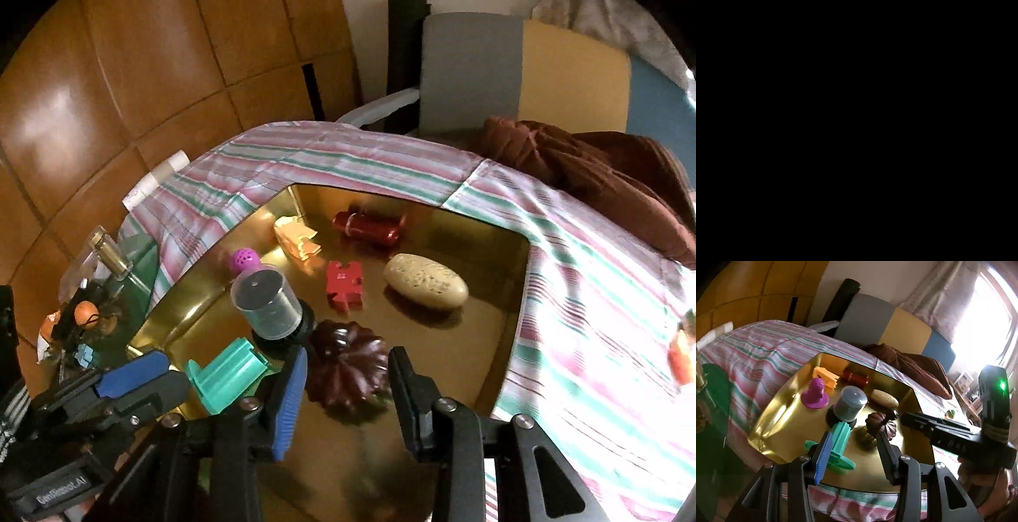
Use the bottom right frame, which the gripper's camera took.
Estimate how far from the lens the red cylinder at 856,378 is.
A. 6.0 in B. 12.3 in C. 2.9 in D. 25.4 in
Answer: B
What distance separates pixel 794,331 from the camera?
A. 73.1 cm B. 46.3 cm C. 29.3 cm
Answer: B
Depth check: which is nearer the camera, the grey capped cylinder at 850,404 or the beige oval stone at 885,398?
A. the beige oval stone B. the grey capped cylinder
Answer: B
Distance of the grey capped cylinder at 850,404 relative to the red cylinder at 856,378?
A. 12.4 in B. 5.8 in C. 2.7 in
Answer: B
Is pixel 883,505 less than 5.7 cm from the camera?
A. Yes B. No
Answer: B
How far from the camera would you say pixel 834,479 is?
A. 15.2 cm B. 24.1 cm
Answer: A
